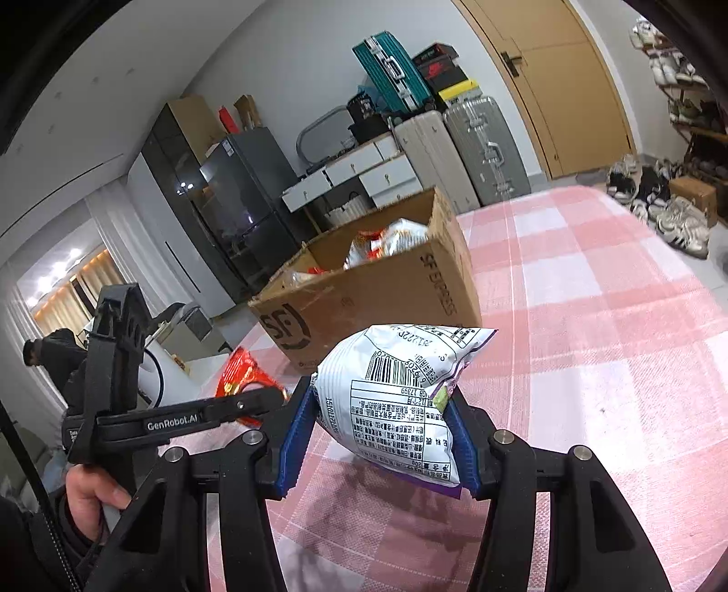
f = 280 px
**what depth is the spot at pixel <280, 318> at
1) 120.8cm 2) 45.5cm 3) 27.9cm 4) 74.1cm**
3)

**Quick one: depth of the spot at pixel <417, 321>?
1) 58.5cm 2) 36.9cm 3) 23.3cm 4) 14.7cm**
3)

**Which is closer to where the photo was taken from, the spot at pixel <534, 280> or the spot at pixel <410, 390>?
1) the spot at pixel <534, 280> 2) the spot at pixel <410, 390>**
2)

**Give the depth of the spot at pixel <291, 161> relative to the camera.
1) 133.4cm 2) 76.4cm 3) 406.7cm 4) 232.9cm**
4)

